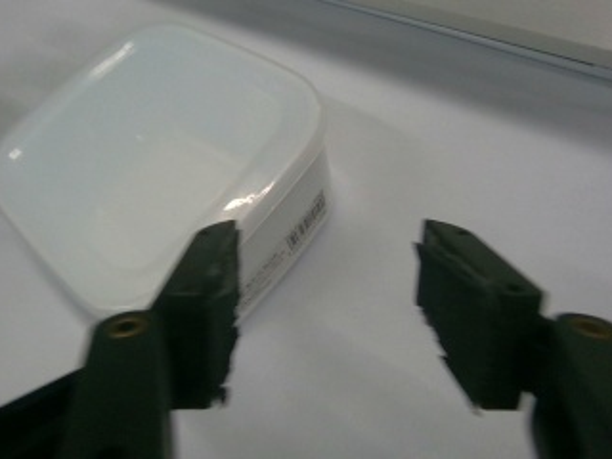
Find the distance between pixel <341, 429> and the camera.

6 in

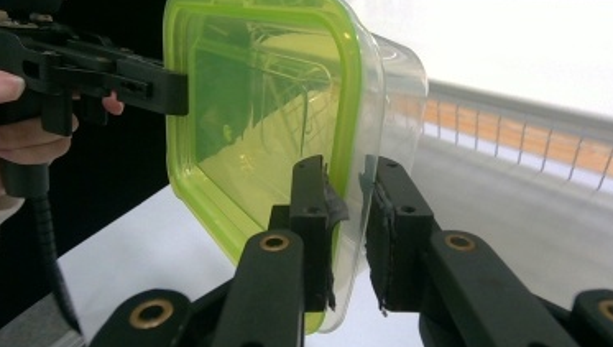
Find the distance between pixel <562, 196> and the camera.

14 in

